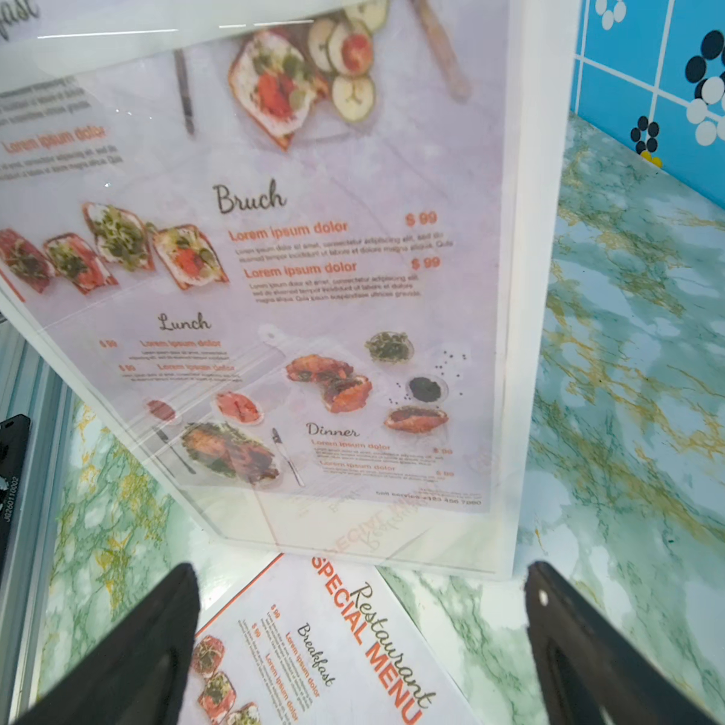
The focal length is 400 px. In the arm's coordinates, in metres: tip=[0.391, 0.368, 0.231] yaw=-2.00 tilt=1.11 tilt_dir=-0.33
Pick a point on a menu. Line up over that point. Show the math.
Menu: at (313, 650)
Where the gripper would land: (413, 646)
Gap right in the picture ≈ -0.068 m
Gap up in the picture ≈ -0.003 m
Picture right, in the arm's axes = (cos(yaw), sin(yaw)) = (cos(-2.00), sin(-2.00)) = (-0.416, -0.909)
Picture up, in the arm's axes = (-sin(yaw), cos(yaw)) = (0.909, -0.416)
Move = gap right × picture right + gap up × picture up = -0.068 × (-0.416, -0.909) + (-0.003) × (0.909, -0.416) = (0.026, 0.063) m
Goal = tip + move = (0.391, 0.368) + (0.026, 0.063) = (0.417, 0.431) m
Distance to move = √(0.026² + 0.063²) = 0.068 m
Lined up to begin with (within 0.02 m)? 0.068 ≥ 0.02, so no
